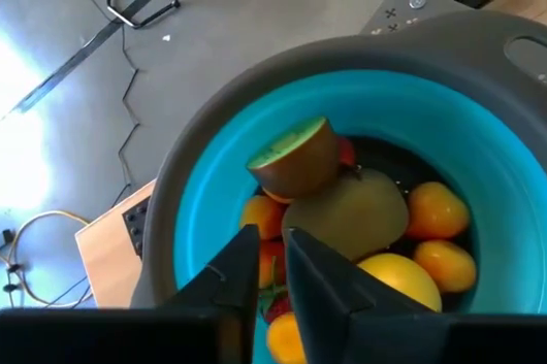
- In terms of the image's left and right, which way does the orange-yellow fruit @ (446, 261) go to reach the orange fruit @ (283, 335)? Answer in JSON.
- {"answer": "left"}
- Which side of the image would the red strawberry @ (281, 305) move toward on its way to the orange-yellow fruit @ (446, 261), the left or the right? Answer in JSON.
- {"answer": "right"}
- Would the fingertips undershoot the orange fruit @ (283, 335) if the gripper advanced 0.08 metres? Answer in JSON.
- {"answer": false}
